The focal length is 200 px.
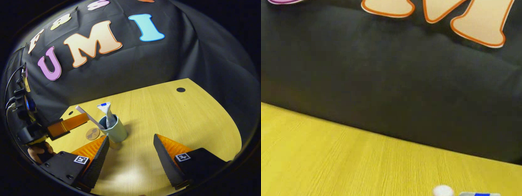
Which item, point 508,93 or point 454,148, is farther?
point 454,148

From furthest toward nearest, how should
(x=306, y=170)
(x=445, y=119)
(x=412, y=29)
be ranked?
(x=445, y=119) > (x=412, y=29) > (x=306, y=170)

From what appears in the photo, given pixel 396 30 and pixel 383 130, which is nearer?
pixel 396 30

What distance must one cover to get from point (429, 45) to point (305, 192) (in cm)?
41.5

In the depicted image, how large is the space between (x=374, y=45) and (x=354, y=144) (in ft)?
0.865

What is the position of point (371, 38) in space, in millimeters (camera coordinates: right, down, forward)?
(-54, -154, 449)

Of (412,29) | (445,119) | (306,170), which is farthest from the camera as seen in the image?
(445,119)

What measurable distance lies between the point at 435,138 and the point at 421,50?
264 mm

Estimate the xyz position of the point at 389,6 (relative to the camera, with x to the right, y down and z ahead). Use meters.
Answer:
(-0.024, -0.233, 0.415)

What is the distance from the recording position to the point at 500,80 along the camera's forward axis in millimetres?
446

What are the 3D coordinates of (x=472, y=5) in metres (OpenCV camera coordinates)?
(0.158, -0.255, 0.399)

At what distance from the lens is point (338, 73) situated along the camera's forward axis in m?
0.486

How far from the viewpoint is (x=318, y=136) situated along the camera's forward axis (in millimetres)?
468

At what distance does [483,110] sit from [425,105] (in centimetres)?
15.2

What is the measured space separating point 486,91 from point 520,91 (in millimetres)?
97

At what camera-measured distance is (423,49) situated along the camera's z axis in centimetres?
44.8

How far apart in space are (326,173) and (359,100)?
219 mm

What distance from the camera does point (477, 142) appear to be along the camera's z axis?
51.4cm

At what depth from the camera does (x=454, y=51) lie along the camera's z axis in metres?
0.442

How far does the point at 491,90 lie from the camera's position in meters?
0.458

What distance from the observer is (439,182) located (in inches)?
15.32

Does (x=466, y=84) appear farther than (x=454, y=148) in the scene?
No

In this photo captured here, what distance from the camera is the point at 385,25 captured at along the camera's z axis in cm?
43.5
